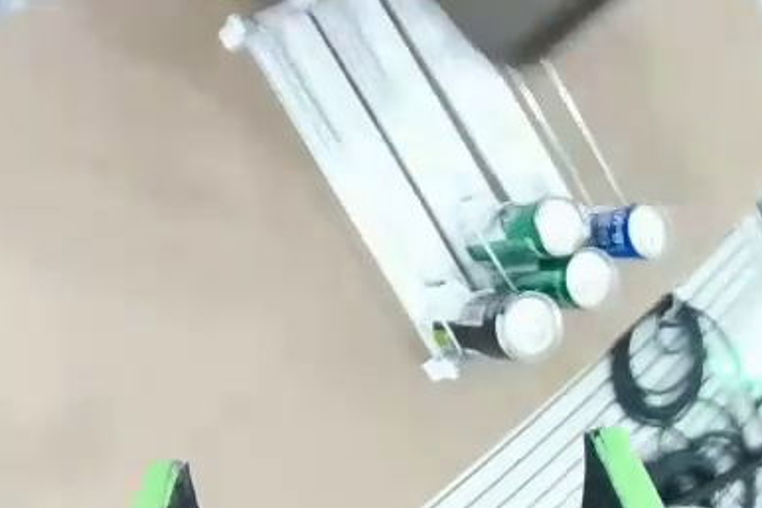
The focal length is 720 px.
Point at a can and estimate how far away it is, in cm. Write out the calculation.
Location: (516, 327)
Edges: (499, 293), (499, 358)
Apparent size = 358 − 293 = 65 px
Real size ≈ 5.1 cm
Depth = focal length × real size / apparent size = 720 × 5.1 / 65 = 56.5 cm
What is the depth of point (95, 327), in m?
0.560
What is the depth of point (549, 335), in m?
0.553
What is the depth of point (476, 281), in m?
0.684
